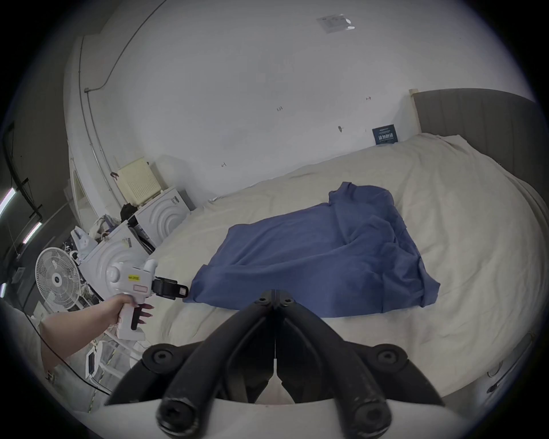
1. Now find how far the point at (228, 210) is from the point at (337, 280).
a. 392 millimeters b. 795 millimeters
b.
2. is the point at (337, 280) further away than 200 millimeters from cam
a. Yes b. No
a.
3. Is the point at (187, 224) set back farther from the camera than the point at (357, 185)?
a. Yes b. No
a.
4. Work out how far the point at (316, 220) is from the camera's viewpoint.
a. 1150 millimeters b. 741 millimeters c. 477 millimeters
c.
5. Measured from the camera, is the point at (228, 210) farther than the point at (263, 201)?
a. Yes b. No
a.
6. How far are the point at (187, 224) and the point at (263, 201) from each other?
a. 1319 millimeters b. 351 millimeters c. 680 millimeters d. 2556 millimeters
c.
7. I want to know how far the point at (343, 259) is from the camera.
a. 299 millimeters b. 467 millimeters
a.
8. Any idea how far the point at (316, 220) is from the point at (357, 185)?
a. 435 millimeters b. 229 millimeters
b.
